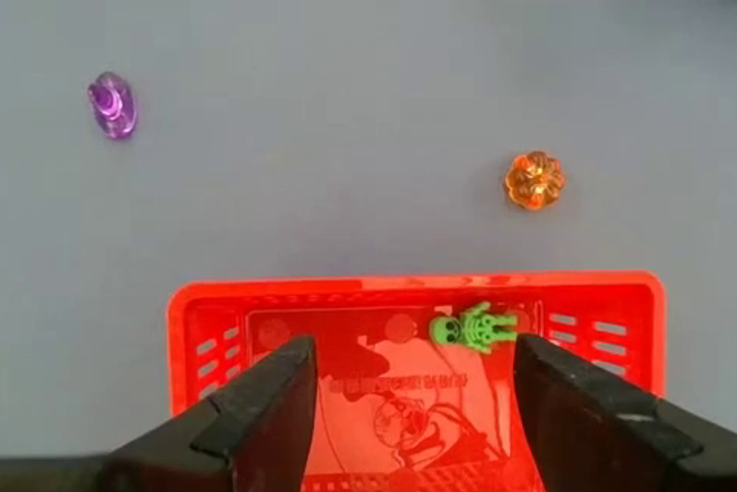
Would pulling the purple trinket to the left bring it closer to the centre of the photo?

No.

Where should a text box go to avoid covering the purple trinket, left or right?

Right.

